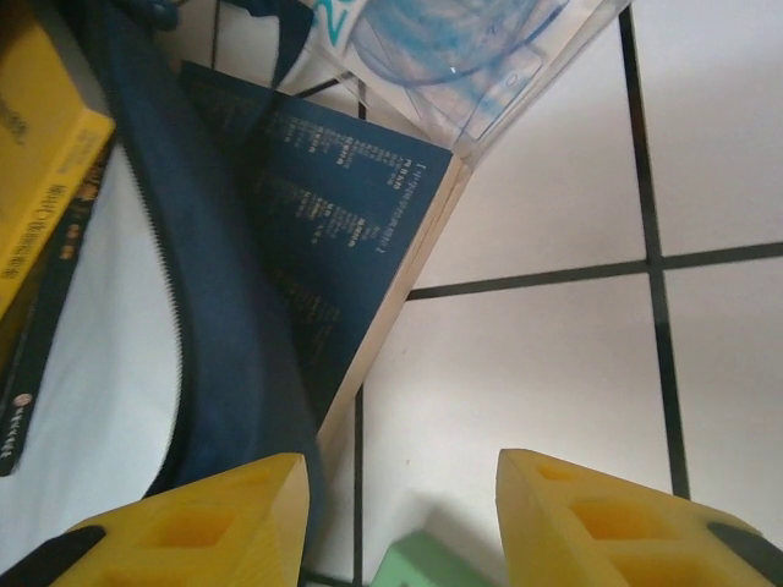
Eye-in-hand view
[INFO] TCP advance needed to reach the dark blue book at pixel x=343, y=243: 9.9 centimeters
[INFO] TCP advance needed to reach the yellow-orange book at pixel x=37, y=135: 14.5 centimeters
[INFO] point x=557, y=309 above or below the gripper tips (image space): Above
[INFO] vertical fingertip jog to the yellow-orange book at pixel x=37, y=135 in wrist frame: Up by 4.4 centimeters
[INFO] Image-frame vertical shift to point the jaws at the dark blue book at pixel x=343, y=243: Up
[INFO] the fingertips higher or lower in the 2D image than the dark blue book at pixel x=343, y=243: Lower
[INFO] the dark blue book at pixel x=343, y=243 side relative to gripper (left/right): Left
